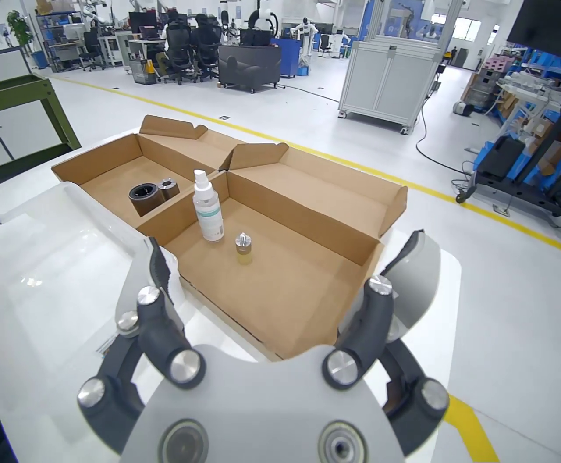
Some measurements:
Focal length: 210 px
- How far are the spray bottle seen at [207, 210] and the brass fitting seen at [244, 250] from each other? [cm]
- Approximately 8.7 centimetres.
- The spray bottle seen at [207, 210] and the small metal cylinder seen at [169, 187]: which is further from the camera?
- The small metal cylinder.
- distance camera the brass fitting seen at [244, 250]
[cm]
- Approximately 34.3 centimetres.
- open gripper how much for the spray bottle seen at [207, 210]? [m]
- Approximately 0.039 metres.
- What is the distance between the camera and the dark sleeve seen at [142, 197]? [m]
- Approximately 0.365 metres.
